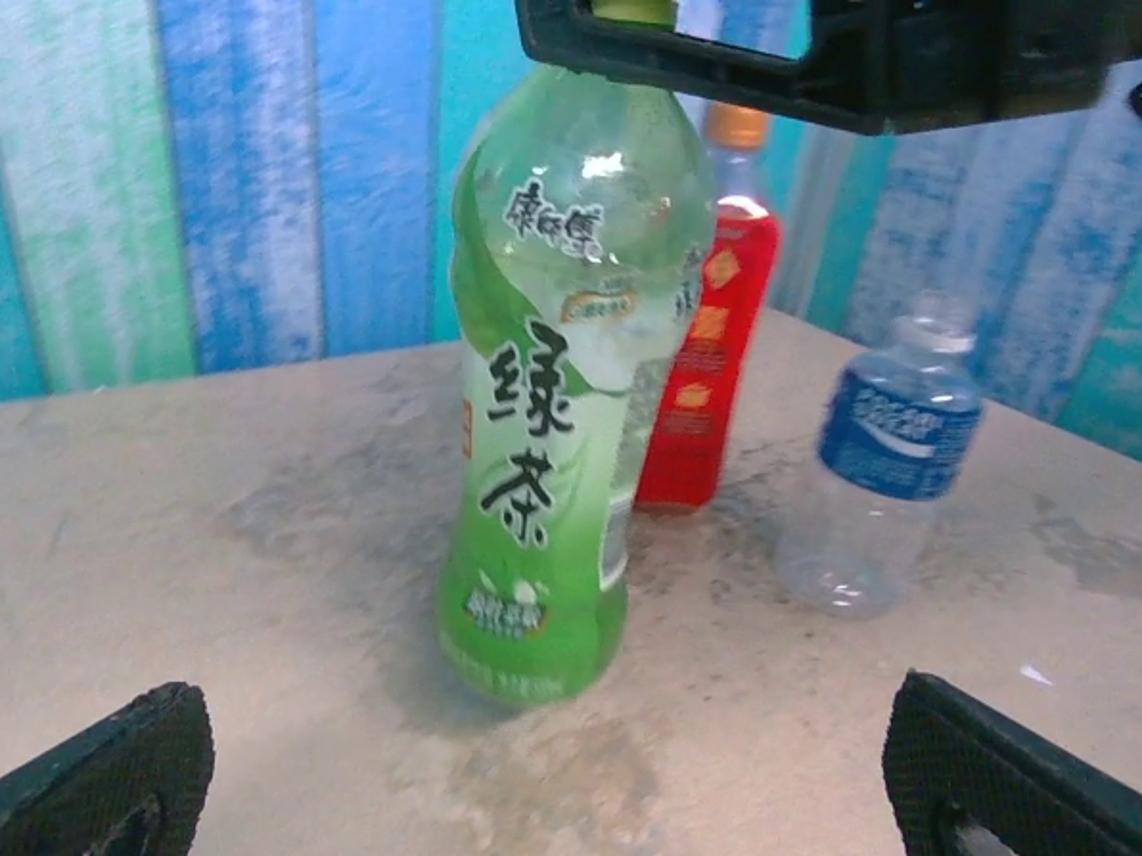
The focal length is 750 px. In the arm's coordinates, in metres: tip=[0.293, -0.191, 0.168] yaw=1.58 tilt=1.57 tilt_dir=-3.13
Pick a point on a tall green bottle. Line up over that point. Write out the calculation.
Tall green bottle: pixel (539, 422)
Where the gripper would land: below the picture
Offset right in the picture: about -0.001 m
Offset up in the picture: about 0.117 m
Picture right, in the arm's axes = (cos(yaw), sin(yaw)) = (cos(1.58), sin(1.58)) = (-0.009, 1.000)
Picture up, in the arm's axes = (-sin(yaw), cos(yaw)) = (-1.000, -0.009)
Move = offset right * picture right + offset up * picture up = -0.001 * (-0.009, 1.000) + 0.117 * (-1.000, -0.009) = (-0.117, -0.002) m
Target = tip + move = (0.293, -0.191) + (-0.117, -0.002) = (0.176, -0.193) m
Distance to move = sqrt((-0.117)^2 + (-0.002)^2) = 0.117 m
Lined up to begin with (within 0.02 m)? 0.117 >= 0.02, so no
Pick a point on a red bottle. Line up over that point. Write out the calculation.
Red bottle: pixel (702, 364)
Where the gripper would land: below the picture
Offset right in the picture: about 0.088 m
Offset up in the picture: about 0.307 m
Picture right, in the arm's axes = (cos(yaw), sin(yaw)) = (cos(1.58), sin(1.58)) = (-0.009, 1.000)
Picture up, in the arm's axes = (-sin(yaw), cos(yaw)) = (-1.000, -0.009)
Move = offset right * picture right + offset up * picture up = 0.088 * (-0.009, 1.000) + 0.307 * (-1.000, -0.009) = (-0.308, 0.085) m
Target = tip + move = (0.293, -0.191) + (-0.308, 0.085) = (-0.015, -0.106) m
Distance to move = sqrt((-0.308)^2 + 0.085^2) = 0.320 m
Lined up to begin with (within 0.02 m)? 0.320 >= 0.02, so no
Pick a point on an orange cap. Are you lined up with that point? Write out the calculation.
Orange cap: pixel (740, 127)
Where the gripper would land: below the picture
Offset right in the picture: about 0.084 m
Offset up in the picture: about 0.315 m
Picture right, in the arm's axes = (cos(yaw), sin(yaw)) = (cos(1.58), sin(1.58)) = (-0.009, 1.000)
Picture up, in the arm's axes = (-sin(yaw), cos(yaw)) = (-1.000, -0.009)
Move = offset right * picture right + offset up * picture up = 0.084 * (-0.009, 1.000) + 0.315 * (-1.000, -0.009) = (-0.316, 0.081) m
Target = tip + move = (0.293, -0.191) + (-0.316, 0.081) = (-0.023, -0.110) m
Distance to move = sqrt((-0.316)^2 + 0.081^2) = 0.326 m
Lined up (within 0.02 m)? 0.326 >= 0.02, so no
